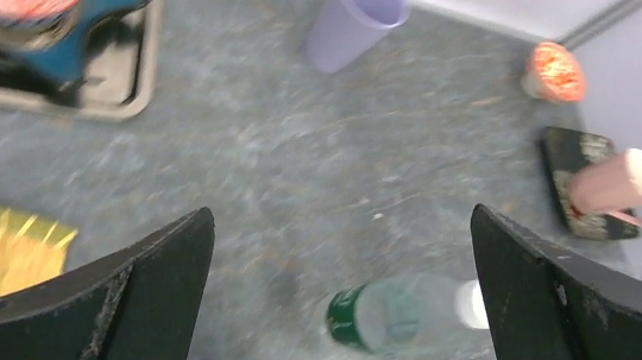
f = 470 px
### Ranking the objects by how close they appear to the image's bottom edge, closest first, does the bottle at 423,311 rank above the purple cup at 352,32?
yes

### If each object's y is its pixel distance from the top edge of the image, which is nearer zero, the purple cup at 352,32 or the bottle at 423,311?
the purple cup

